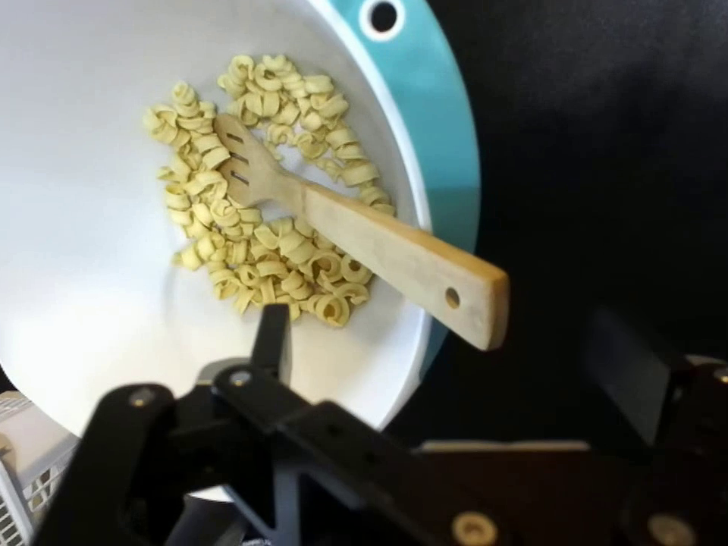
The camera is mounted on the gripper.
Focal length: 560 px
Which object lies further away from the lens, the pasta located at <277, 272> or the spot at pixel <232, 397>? the pasta located at <277, 272>
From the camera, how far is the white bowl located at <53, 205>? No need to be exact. roughly 353 millimetres
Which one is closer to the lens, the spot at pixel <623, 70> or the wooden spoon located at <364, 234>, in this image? the wooden spoon located at <364, 234>
